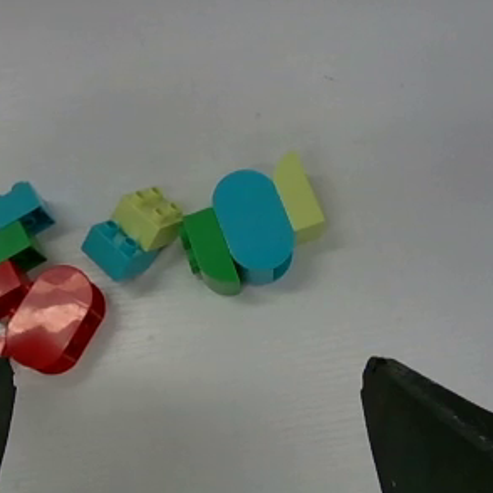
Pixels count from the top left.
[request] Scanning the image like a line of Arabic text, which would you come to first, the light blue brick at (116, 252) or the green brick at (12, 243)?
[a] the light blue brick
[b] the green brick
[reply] [a] the light blue brick
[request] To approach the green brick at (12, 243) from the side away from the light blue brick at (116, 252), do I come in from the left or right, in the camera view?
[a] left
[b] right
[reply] [a] left
